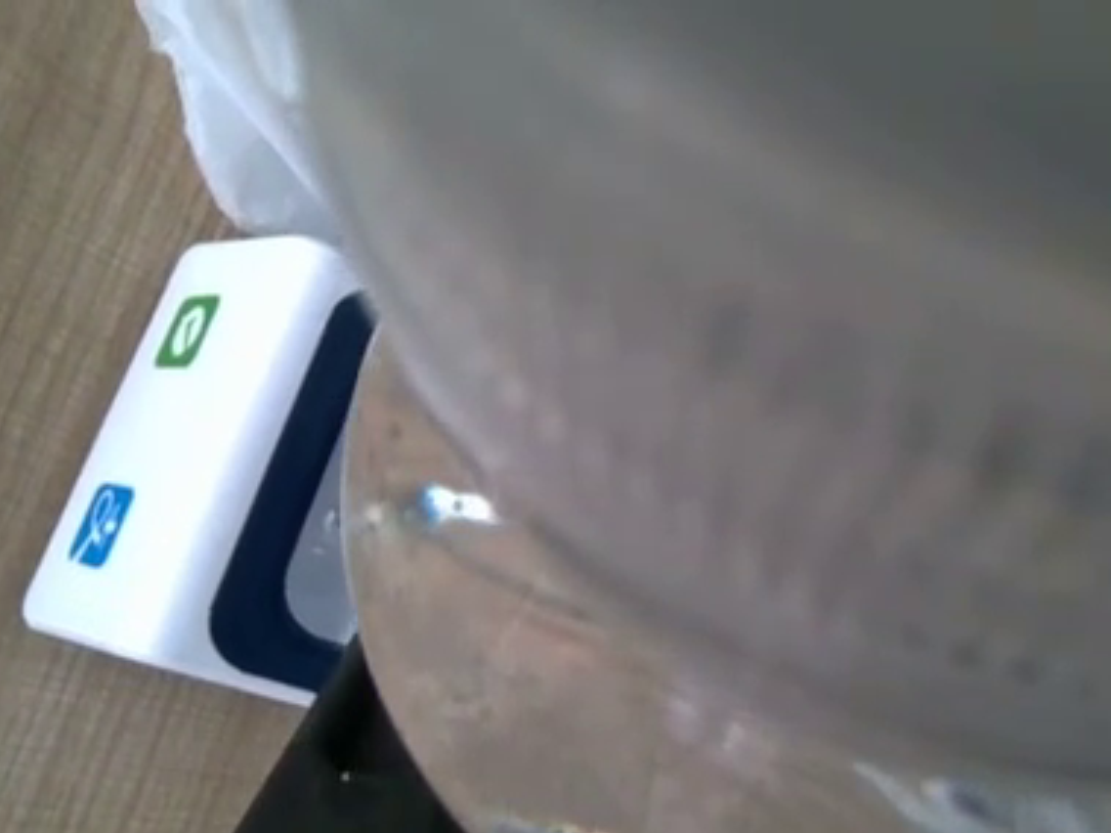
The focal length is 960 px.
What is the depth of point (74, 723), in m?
0.236
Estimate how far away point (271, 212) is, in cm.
25.3
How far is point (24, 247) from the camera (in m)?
0.226
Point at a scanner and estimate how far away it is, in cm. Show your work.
Pixel: (168, 500)
Edge pixels: (171, 669), (298, 236)
Span in pixels = sqrt((298 - 171)**2 + (669 - 236)**2) = 451 px
Actual span ~ 10.8 cm
Distance = focal length * actual span / span in pixels = 960 * 10.8 / 451 = 23.0 cm
